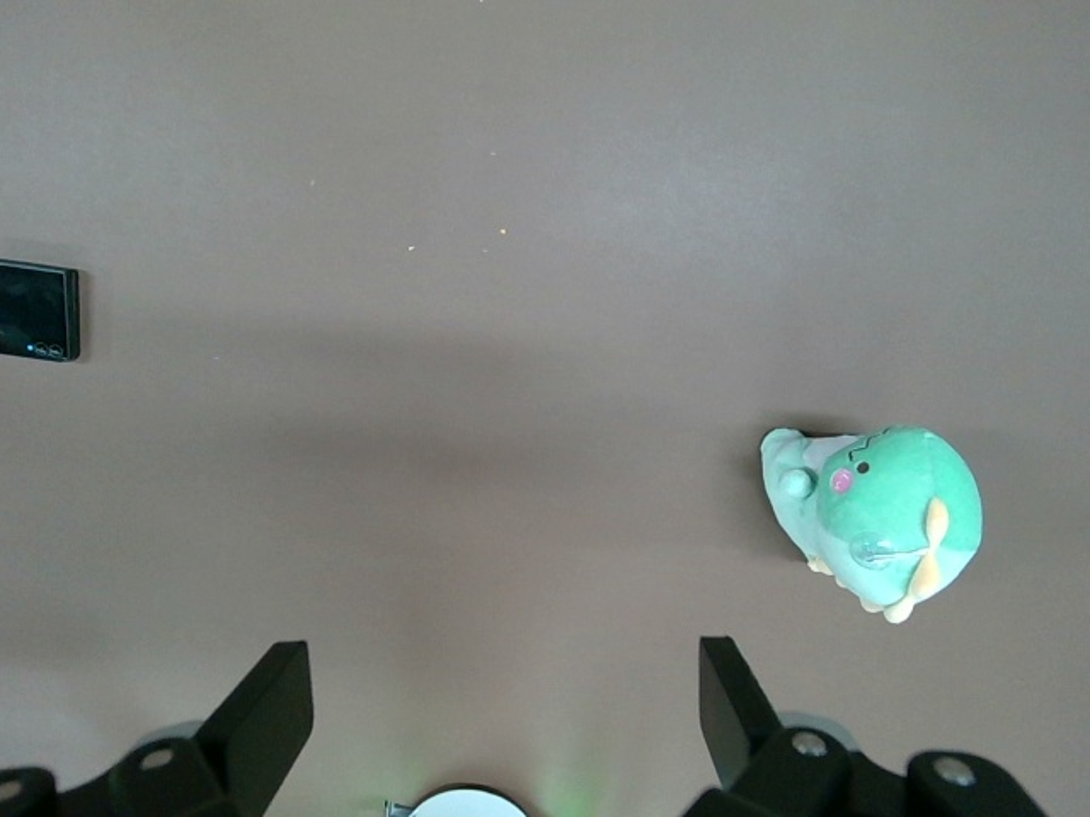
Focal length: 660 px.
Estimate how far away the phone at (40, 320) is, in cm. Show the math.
Real size ≈ 8.3 cm
Edge pixels: (40, 264), (40, 358)
Size in pixels = 358 - 264 = 94 px
Depth = focal length · real size / size in pixels = 660 · 8.3 / 94 = 58.3 cm
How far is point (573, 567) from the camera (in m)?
0.626
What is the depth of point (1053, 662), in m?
0.627
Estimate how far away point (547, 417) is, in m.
0.594
